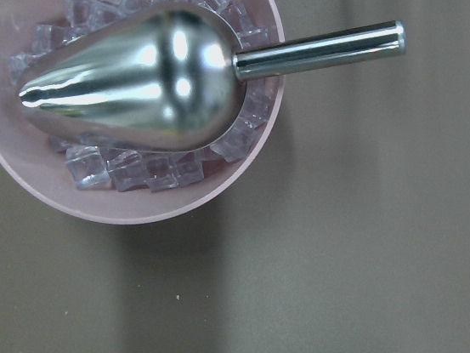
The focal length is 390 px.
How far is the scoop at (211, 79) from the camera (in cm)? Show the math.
Actual size ≈ 8.0 cm
Endpoints: (207, 145), (215, 14)
Size in pixels = sqrt((215 - 207)^2 + (145 - 14)^2) = 131 px
Depth = focal length * actual size / size in pixels = 390 * 8.0 / 131 = 23.8 cm
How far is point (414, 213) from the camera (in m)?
0.334
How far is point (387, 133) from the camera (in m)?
0.335
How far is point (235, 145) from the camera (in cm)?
27.0
